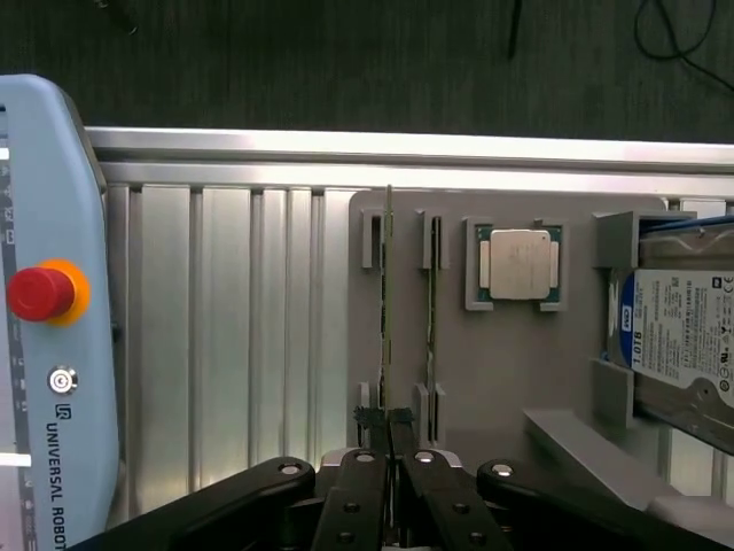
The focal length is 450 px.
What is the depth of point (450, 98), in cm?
113.3
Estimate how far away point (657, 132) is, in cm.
116.0
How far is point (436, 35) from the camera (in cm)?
112.7
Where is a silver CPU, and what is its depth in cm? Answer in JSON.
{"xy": [518, 264], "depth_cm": 27.8}
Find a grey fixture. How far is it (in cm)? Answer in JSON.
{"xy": [504, 380], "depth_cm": 29.4}
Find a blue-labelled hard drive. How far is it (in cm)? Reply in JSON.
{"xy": [687, 333], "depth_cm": 22.0}
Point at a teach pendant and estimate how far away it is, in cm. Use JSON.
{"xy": [46, 320], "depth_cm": 25.2}
